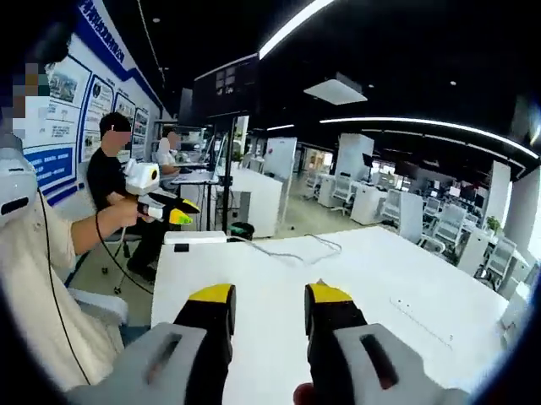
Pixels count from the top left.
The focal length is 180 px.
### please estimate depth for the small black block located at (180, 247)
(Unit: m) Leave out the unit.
0.514

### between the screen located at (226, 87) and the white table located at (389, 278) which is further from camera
screen

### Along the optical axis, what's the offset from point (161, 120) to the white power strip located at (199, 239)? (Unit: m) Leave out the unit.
-3.338

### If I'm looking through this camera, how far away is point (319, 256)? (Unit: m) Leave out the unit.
0.601

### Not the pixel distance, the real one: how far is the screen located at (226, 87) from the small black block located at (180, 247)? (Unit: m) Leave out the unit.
0.872

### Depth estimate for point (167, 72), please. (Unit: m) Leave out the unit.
2.553

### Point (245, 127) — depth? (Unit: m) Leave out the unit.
3.266

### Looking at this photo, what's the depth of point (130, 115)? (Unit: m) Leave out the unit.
2.037

